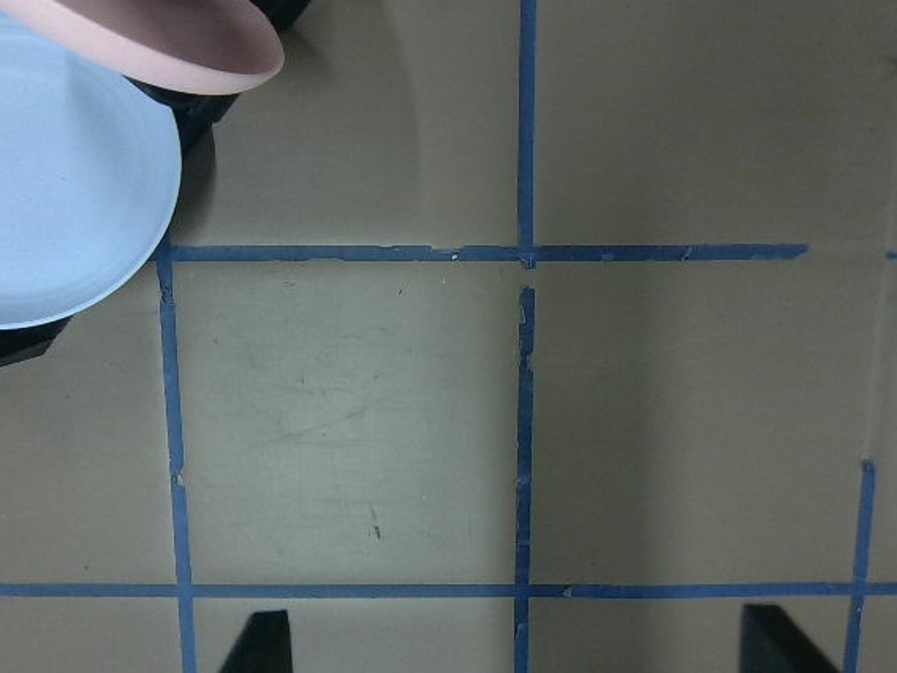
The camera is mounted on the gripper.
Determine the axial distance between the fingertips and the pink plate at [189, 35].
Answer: Around 23.7 centimeters.
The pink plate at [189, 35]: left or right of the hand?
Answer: Left.
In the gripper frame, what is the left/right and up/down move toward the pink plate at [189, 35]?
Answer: Left by 14.9 centimeters / up by 19.9 centimeters.
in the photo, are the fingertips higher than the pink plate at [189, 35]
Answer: No.
